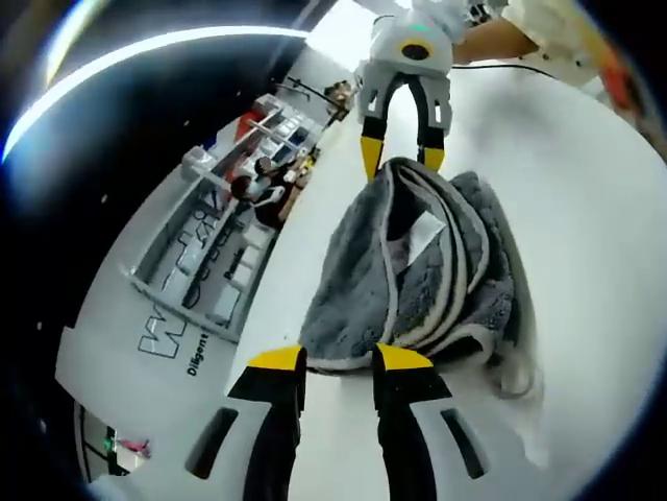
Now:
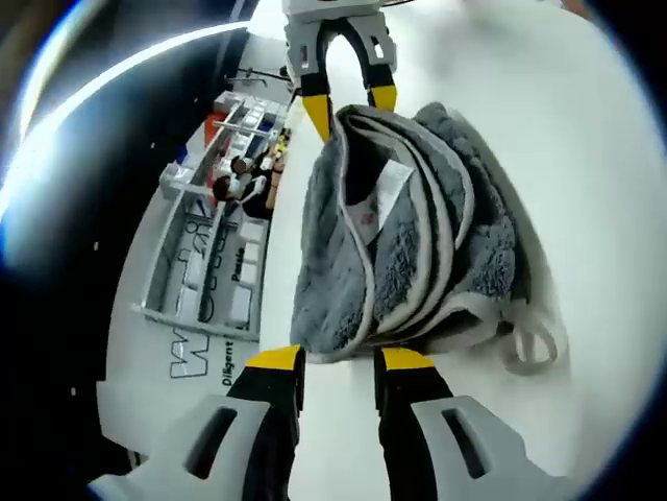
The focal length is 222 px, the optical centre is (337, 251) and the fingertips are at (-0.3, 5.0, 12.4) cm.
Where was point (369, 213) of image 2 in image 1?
[400, 250]
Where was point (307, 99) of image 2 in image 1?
[365, 139]
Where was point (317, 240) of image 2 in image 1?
[345, 262]
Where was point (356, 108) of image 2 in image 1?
[408, 161]
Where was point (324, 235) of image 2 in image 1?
[352, 259]
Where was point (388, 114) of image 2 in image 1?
[432, 173]
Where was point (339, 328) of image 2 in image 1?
[361, 339]
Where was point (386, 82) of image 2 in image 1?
[437, 146]
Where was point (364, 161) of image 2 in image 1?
[403, 207]
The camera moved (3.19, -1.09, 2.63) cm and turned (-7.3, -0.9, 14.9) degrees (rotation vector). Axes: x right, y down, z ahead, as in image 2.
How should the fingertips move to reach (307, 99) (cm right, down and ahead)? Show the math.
In image 1: (365, 139)
Lens distortion: too large to triangulate
Depth ≈ 15.5 cm
Right of the camera ≈ -2.5 cm
Down from the camera ≈ -12.8 cm
Offset = (right, down, depth) − fingertips = (-2.5, -12.8, 15.5) − (-0.3, 5.0, 12.4) = (-2.2, -17.8, 3.1) cm
Between the fingers? no
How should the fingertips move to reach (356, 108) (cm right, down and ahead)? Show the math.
In image 1: (408, 161)
Lens distortion: too large to triangulate
Depth ≈ 15.1 cm
Right of the camera ≈ 1.6 cm
Down from the camera ≈ -11.5 cm
Offset = (right, down, depth) − fingertips = (1.6, -11.5, 15.1) − (-0.3, 5.0, 12.4) = (1.9, -16.5, 2.7) cm
Between the fingers? no
